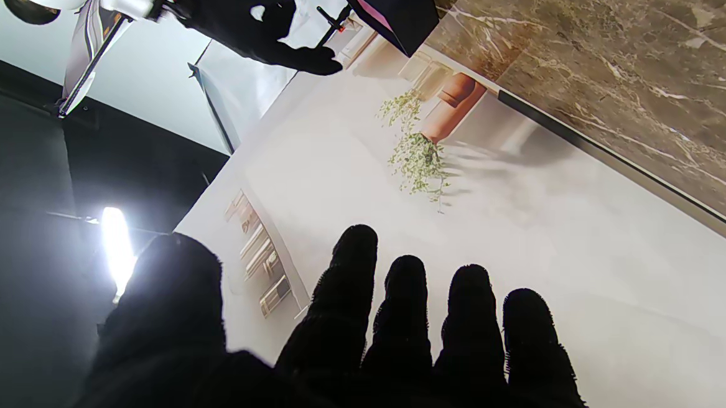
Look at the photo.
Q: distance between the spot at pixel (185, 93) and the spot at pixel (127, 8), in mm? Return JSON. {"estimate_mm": 2837}
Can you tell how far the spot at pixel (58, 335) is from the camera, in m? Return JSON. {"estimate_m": 1.81}
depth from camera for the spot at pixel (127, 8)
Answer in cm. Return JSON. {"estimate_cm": 32}
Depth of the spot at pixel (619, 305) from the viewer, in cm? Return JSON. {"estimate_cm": 47}
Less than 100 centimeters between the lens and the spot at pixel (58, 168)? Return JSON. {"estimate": false}
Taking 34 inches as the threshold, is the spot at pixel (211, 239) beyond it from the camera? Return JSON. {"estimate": true}
